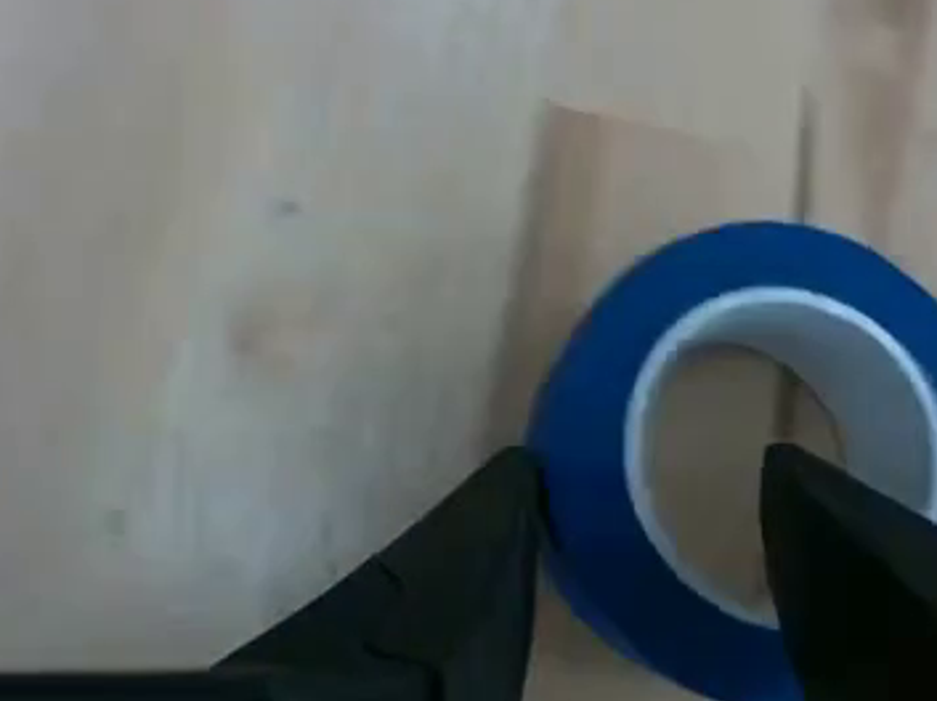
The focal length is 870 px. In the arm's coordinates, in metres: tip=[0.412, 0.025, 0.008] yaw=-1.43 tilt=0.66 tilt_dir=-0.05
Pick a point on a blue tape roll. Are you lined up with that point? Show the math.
Blue tape roll: at (590, 444)
Spot straight below the gripper: (670, 496)
Offset right in the picture ≈ -0.010 m
Offset up in the picture ≈ 0.006 m
Picture right, in the arm's axes = (cos(yaw), sin(yaw)) = (cos(-1.43), sin(-1.43)) = (0.140, -0.990)
Picture up, in the arm's axes = (-sin(yaw), cos(yaw)) = (0.990, 0.140)
Move = offset right × picture right + offset up × picture up = -0.010 × (0.140, -0.990) + 0.006 × (0.990, 0.140) = (0.005, 0.011) m
New position = tip + move = (0.412, 0.025) + (0.005, 0.011) = (0.417, 0.036) m
Distance to move = √(0.005² + 0.011²) = 0.012 m
Lined up (within 0.02 m)? 0.012 < 0.02, so yes
